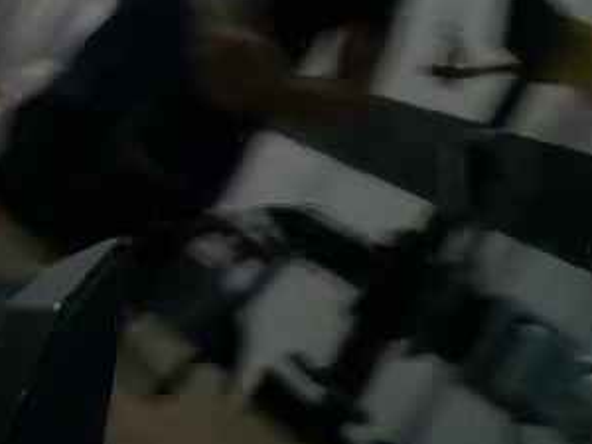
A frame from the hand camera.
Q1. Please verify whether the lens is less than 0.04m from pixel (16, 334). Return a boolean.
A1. False

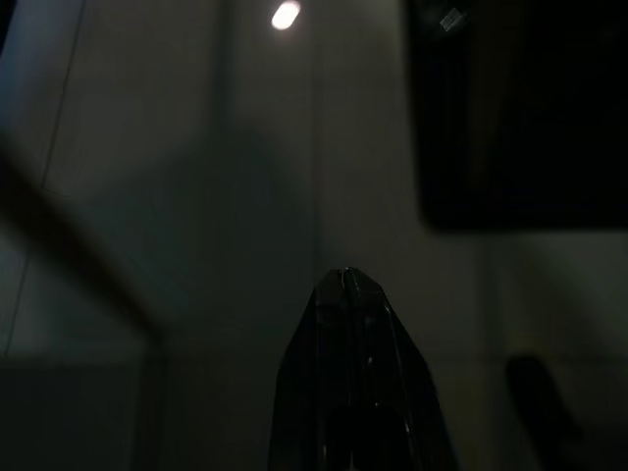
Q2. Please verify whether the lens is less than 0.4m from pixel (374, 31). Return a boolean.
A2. False

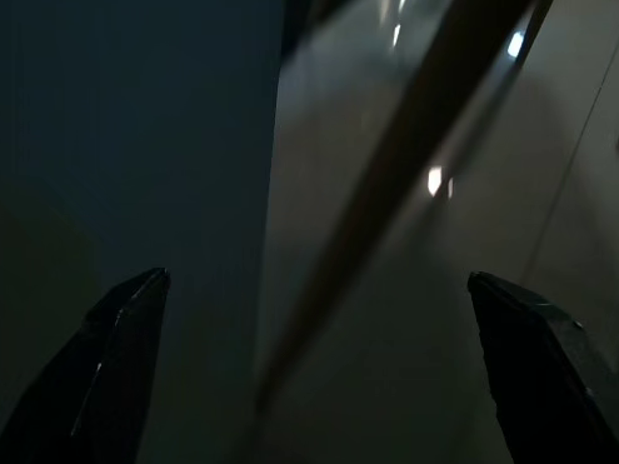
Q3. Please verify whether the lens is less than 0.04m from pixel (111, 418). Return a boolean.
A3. False

